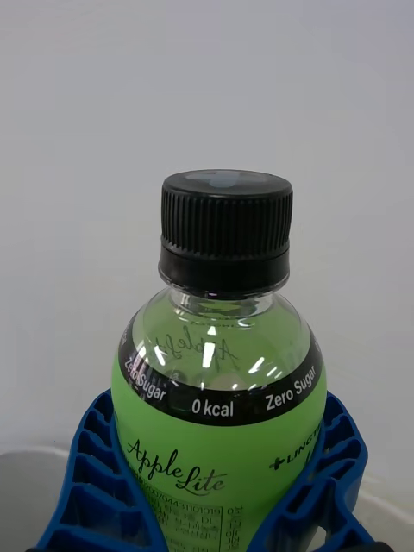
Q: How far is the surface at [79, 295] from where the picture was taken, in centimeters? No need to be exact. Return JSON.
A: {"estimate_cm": 27}
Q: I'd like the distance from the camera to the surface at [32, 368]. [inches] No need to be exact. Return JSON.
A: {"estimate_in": 12}
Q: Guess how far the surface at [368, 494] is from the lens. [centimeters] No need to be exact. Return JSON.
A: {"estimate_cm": 23}
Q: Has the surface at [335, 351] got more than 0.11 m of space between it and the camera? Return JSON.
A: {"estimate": true}
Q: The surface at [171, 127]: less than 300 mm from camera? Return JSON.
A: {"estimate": true}
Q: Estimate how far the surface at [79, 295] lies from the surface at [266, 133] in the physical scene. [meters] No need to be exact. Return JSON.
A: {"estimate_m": 0.18}
